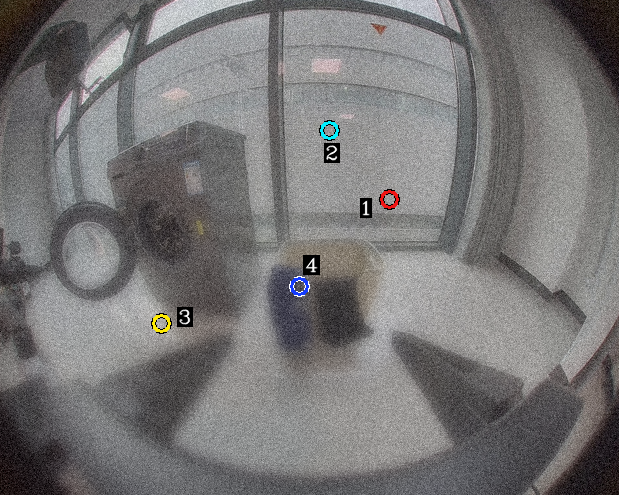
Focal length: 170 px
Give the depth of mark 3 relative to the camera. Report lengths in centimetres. Somewhere near 67.4 cm.
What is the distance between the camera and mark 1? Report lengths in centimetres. 126.3 cm, roughly.
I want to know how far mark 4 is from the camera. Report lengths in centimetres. Roughly 50.5 cm from the viewpoint.
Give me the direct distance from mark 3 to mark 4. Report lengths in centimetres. I'd say 82.7 cm.
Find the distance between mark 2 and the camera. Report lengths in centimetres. About 103.6 cm from the camera.
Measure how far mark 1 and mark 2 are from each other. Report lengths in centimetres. roughly 69.9 cm
